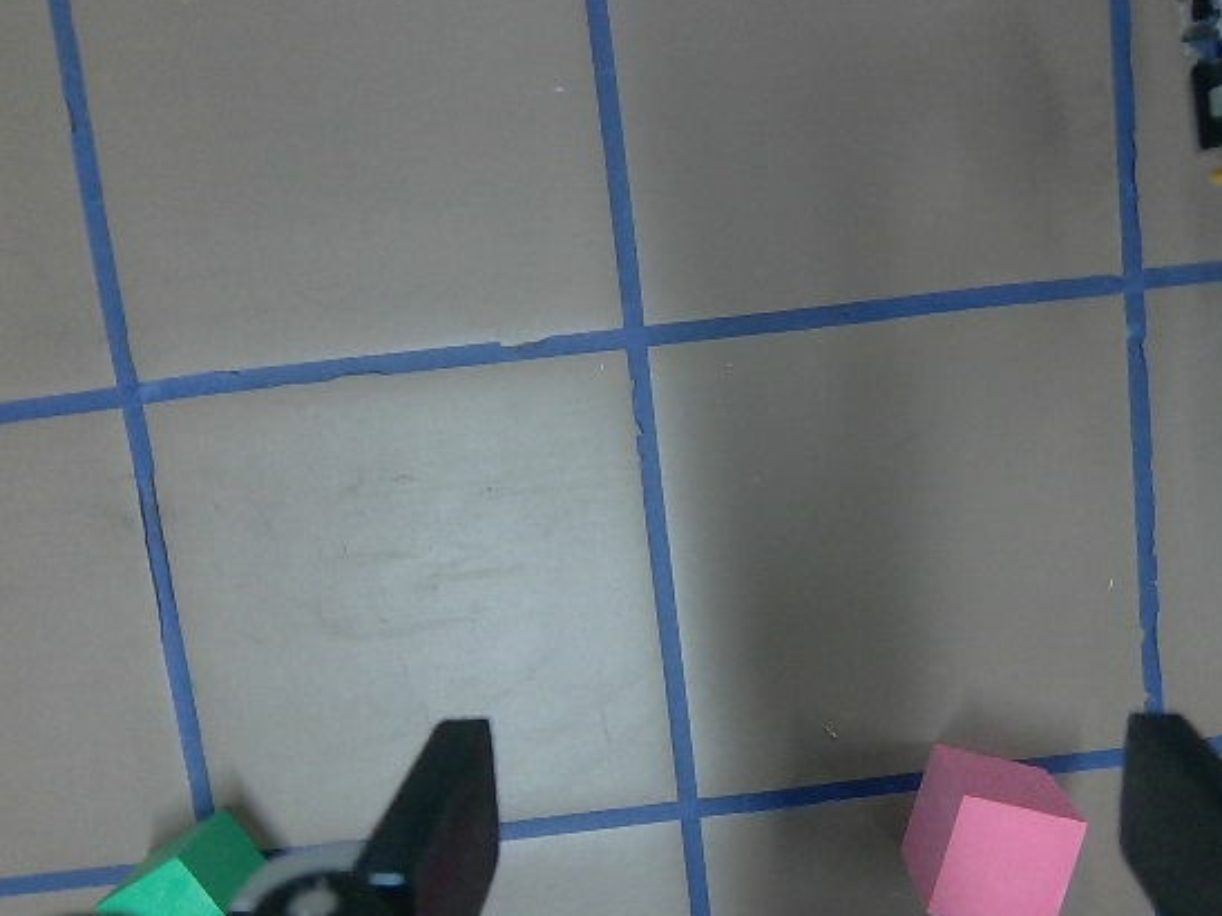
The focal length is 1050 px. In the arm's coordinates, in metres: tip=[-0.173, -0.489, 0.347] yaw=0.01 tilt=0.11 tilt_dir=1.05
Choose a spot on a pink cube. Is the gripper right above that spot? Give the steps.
Pink cube: pixel (995, 834)
Going straight down, the gripper lands at: (735, 480)
Gap right in the picture ~ 0.113 m
Gap up in the picture ~ -0.157 m
Picture right, in the arm's axes = (cos(yaw), sin(yaw)) = (cos(0.01), sin(0.01)) = (1.000, 0.010)
Picture up, in the arm's axes = (-sin(yaw), cos(yaw)) = (-0.010, 1.000)
Move = gap right * picture right + gap up * picture up = 0.113 * (1.000, 0.010) + (-0.157) * (-0.010, 1.000) = (0.115, -0.156) m
Target = tip + move = (-0.173, -0.489) + (0.115, -0.156) = (-0.058, -0.645) m
Distance to move = sqrt(0.115**2 + (-0.156)**2) = 0.194 m
Lined up (within 0.02 m)? 0.194 >= 0.02, so no
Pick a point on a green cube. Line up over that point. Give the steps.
Green cube: pixel (182, 890)
Going straight down, the gripper lands at: (735, 480)
Gap right in the picture ~ -0.255 m
Gap up in the picture ~ -0.178 m
Picture right, in the arm's axes = (cos(yaw), sin(yaw)) = (cos(0.01), sin(0.01)) = (1.000, 0.010)
Picture up, in the arm's axes = (-sin(yaw), cos(yaw)) = (-0.010, 1.000)
Move = gap right * picture right + gap up * picture up = -0.255 * (1.000, 0.010) + (-0.178) * (-0.010, 1.000) = (-0.253, -0.181) m
Target = tip + move = (-0.173, -0.489) + (-0.253, -0.181) = (-0.426, -0.670) m
Distance to move = sqrt((-0.253)**2 + (-0.181)**2) = 0.311 m
Lined up before the move (within 0.02 m)? 0.311 >= 0.02, so no
